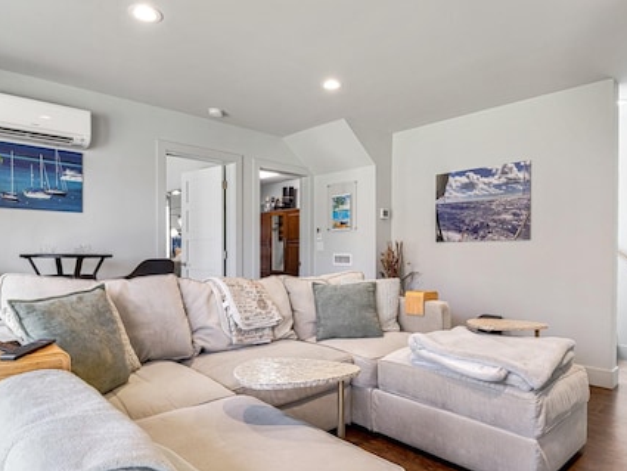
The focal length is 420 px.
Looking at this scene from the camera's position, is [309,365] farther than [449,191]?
No

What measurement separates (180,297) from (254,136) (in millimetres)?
2932

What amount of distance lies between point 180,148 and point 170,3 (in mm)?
2058

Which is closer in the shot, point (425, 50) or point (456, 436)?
point (456, 436)

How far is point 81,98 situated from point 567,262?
4.41 meters

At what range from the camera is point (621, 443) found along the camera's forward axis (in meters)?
2.30

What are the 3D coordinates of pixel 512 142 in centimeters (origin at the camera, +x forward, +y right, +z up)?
(396, 184, 85)

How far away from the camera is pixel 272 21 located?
263cm

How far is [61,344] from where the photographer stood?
1.62m

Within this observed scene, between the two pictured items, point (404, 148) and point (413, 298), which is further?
point (404, 148)

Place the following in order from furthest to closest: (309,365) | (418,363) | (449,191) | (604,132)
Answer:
(449,191) > (604,132) > (418,363) > (309,365)

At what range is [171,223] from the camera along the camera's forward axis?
714 cm

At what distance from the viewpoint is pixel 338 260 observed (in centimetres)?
526

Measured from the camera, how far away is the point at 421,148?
187 inches

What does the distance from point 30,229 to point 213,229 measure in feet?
6.06

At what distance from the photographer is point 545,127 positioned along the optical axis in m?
3.74

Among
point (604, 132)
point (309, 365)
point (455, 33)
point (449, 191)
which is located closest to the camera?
point (309, 365)

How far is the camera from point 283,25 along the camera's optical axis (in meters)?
2.68

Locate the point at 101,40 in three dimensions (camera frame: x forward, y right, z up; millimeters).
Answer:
(2880, -1395, 1269)

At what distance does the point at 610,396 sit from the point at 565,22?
8.67ft

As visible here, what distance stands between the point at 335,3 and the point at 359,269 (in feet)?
10.2

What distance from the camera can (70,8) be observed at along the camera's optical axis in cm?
249

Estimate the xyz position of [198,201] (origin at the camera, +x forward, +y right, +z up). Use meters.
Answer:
(5.19, -1.39, 0.40)
